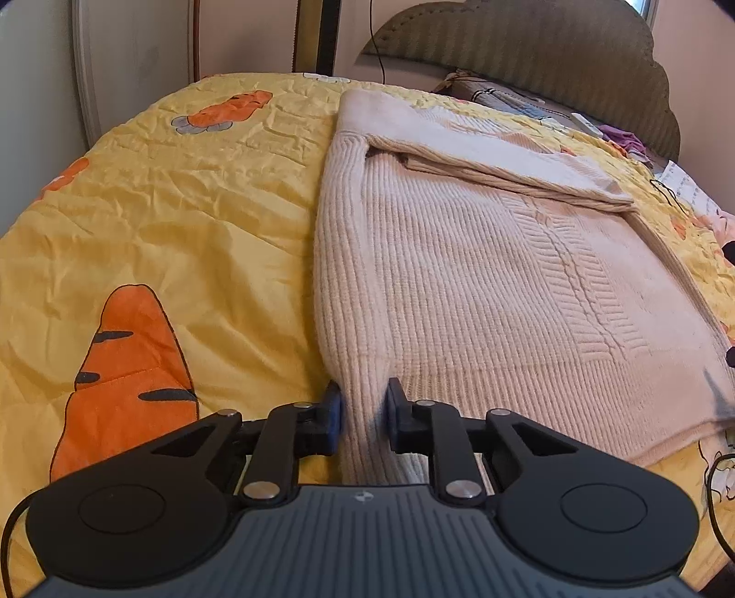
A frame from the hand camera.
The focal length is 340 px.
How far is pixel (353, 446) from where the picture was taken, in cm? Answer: 12.0
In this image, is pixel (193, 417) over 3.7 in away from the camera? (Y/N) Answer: Y
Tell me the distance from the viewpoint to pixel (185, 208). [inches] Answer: 9.4
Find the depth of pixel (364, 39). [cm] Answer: 114.4
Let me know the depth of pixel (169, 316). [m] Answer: 0.170
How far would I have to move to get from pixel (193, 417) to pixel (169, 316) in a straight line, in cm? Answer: 6.4
